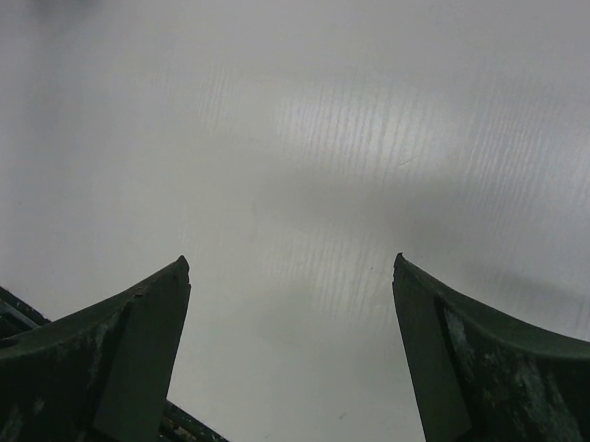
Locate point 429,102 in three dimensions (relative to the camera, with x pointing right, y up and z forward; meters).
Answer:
(0.075, 0.066, 0.215)

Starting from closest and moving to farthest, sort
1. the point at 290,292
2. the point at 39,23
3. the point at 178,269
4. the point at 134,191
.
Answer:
the point at 178,269, the point at 290,292, the point at 134,191, the point at 39,23

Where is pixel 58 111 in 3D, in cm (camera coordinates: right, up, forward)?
(-23.6, 10.9, 39.1)

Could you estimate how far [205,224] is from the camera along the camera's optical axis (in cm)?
30.3

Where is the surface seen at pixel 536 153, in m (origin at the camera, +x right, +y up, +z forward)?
(0.122, 0.034, 0.191)

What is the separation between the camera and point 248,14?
0.272 meters

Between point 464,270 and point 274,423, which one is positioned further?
point 274,423

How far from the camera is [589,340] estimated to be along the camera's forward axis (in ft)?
0.606

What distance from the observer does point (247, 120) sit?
277mm

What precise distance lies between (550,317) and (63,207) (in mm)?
421

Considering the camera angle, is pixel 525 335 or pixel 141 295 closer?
pixel 525 335

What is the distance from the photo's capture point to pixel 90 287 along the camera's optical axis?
0.382m

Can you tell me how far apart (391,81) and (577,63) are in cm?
9.1

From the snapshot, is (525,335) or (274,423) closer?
(525,335)

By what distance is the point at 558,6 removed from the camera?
18.2cm

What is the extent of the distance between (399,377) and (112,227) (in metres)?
0.275

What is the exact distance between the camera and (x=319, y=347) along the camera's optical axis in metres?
0.260

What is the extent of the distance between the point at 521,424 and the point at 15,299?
535 millimetres

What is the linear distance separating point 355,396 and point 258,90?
0.215m

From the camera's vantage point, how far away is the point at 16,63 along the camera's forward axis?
423mm

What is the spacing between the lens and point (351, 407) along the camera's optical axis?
251 millimetres

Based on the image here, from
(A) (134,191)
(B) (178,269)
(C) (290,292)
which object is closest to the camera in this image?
(B) (178,269)

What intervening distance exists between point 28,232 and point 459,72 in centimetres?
45.3
